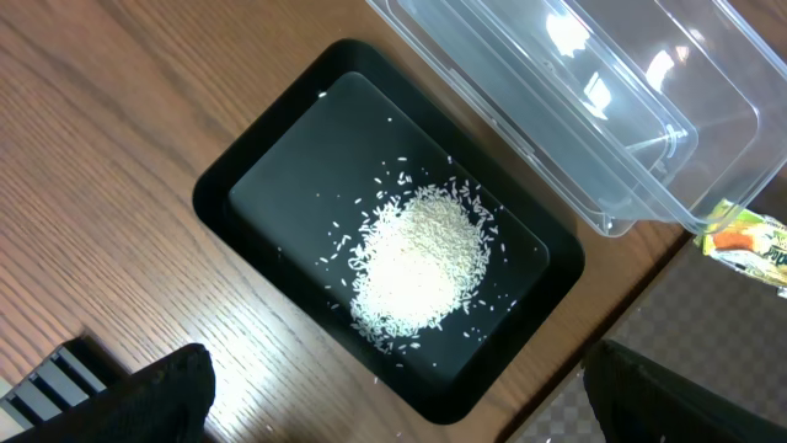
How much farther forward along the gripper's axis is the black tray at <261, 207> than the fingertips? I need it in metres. Looks like 0.237 metres.
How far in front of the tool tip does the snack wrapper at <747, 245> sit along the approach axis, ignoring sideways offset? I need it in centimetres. 24.4 centimetres from the fingertips.
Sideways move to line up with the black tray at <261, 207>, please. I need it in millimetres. About 114 millimetres to the left, I think.
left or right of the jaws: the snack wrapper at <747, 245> Right, that's it.
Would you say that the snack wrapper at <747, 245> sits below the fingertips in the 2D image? No.
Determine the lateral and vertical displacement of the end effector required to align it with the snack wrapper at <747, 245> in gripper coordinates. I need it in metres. The gripper should go 0.319 metres to the right and 0.105 metres down.
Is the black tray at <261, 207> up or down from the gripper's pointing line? To aim directly at the black tray at <261, 207>, the end effector must shift, in its own frame, down.
